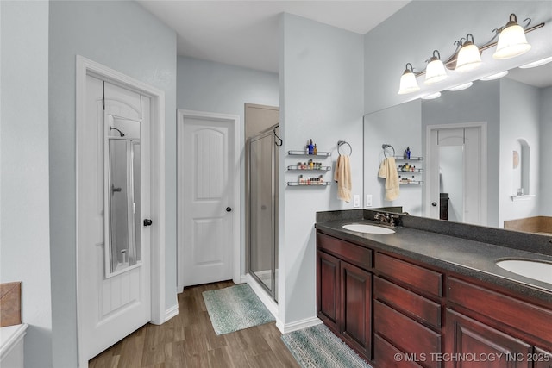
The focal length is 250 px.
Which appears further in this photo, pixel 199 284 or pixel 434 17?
pixel 199 284

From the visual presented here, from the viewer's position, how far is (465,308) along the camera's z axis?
112 centimetres

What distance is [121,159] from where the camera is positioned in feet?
6.55

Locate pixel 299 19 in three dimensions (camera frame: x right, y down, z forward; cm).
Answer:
(21, -145, 216)

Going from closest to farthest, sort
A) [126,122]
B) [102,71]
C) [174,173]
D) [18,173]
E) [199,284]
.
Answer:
[18,173], [102,71], [126,122], [174,173], [199,284]

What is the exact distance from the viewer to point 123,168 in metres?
2.02

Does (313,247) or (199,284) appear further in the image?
(199,284)

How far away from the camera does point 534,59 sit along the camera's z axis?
135 cm

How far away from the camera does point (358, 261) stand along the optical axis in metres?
1.75

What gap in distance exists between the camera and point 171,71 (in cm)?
234

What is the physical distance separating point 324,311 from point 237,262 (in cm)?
134

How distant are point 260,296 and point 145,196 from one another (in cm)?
160

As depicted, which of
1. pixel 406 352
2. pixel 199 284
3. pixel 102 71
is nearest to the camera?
pixel 406 352

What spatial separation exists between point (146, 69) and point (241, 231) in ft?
6.60

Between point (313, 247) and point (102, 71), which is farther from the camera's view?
point (313, 247)

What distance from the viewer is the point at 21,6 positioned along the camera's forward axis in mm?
1117

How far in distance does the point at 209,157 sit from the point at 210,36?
1.30 metres

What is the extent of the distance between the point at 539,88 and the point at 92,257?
9.96 ft

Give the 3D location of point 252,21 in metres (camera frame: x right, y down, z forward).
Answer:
(-0.22, -1.49, 2.27)

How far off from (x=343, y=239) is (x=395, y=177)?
797 millimetres

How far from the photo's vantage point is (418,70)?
1975mm

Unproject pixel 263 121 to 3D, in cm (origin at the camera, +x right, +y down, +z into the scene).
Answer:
(-17, -82, 325)

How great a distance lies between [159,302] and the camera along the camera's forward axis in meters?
2.25
